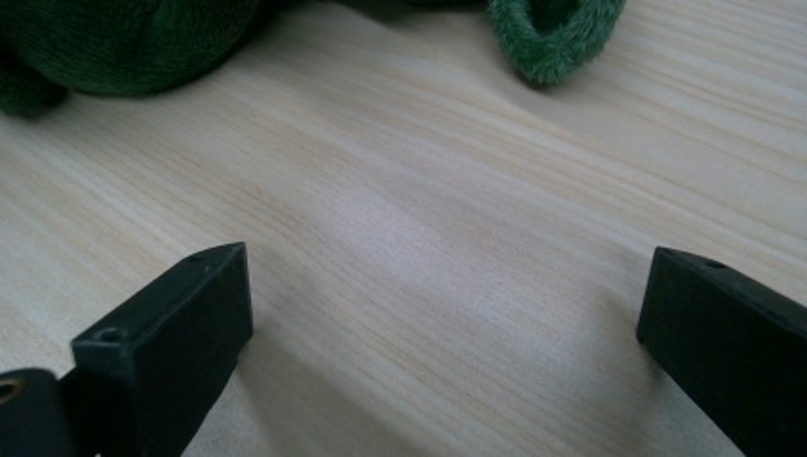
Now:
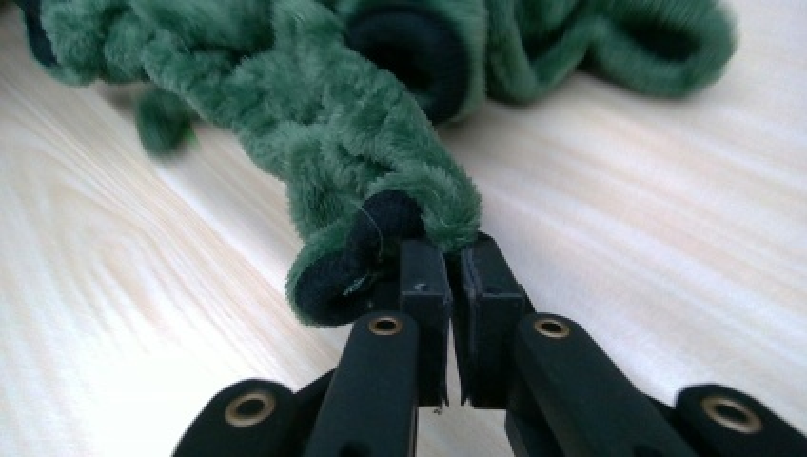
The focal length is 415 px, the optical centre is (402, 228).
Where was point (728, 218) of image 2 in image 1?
[694, 180]
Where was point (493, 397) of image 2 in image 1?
on the gripper
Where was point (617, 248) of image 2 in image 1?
[570, 233]
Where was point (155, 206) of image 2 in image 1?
out of view
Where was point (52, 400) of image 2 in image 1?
out of view
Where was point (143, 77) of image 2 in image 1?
out of view
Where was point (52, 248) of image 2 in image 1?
out of view
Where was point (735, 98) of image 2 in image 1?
[679, 34]
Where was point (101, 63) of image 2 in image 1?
out of view
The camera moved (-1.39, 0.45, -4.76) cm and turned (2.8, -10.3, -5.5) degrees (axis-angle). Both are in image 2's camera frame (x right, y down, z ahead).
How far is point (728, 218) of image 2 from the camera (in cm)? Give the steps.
Match in image 1: (694, 180)
Lens distortion: small
With the camera's turn undone = (694, 180) rotated by (-2.8, 10.3, 5.5) degrees = (825, 231)
Disparity in x = 825 − 728 = 97 px
Pixels from centre = 825 − 402 = 423 px
Depth = (focal length × move right − pixels from centre × move ahead) / disparity = (415 × (-1.39) − 423 × (-4.76)) / 97 = (-576.85 − (-2013.48)) / 97 = 1436.63 / 97 = 14.8 cm
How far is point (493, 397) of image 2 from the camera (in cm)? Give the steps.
Match in image 1: it moves with the camera, so can't triangulate
Estimated depth ≈ 7.6 cm
